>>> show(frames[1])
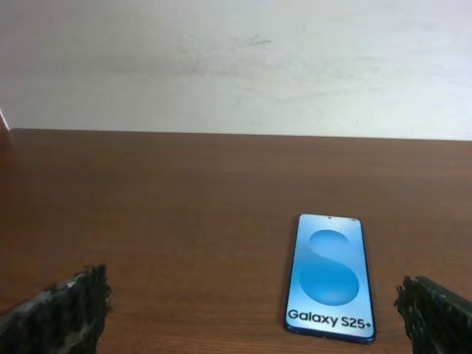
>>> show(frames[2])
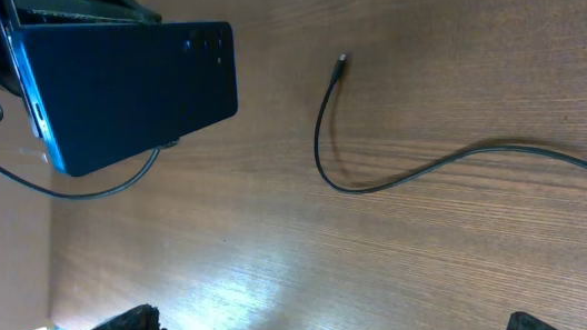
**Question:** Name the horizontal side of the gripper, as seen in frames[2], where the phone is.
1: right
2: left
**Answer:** 2

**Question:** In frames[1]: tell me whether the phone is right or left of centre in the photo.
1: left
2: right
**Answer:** 2

